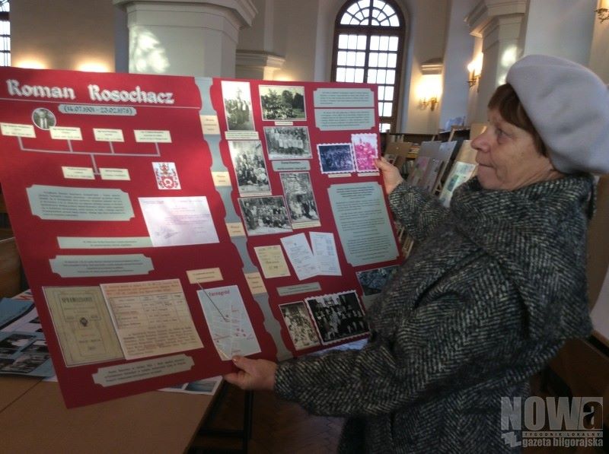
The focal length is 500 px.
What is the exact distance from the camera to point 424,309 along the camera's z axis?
0.93 meters

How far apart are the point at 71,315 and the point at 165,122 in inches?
18.1

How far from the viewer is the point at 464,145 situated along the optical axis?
7.77 ft

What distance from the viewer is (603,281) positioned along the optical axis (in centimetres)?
173

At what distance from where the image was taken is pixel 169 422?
3.67ft

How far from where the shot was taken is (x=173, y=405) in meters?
1.18

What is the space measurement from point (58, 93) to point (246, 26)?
13.4 feet

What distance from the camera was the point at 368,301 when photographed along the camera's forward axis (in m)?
1.38

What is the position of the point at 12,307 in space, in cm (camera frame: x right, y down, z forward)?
(-101, 28, 172)

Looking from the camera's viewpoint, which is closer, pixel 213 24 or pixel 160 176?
pixel 160 176

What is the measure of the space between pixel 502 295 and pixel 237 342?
0.59 m

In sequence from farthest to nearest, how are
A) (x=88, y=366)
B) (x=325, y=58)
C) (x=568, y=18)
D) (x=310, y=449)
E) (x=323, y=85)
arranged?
(x=325, y=58)
(x=568, y=18)
(x=310, y=449)
(x=323, y=85)
(x=88, y=366)

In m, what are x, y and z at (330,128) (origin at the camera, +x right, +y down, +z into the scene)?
(0.07, -0.28, 1.40)

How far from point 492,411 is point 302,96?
35.5 inches

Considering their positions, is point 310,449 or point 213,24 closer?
point 310,449

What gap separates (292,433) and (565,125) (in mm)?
2250

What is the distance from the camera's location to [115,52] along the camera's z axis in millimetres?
9055

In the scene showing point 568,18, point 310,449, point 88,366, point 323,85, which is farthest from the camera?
point 568,18

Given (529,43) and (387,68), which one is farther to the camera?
(387,68)

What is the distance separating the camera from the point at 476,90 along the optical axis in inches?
353

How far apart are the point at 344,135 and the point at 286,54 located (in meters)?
11.1

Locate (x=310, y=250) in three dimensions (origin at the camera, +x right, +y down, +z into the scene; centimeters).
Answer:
(2, 6, 132)

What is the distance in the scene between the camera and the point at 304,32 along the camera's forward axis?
38.4 feet
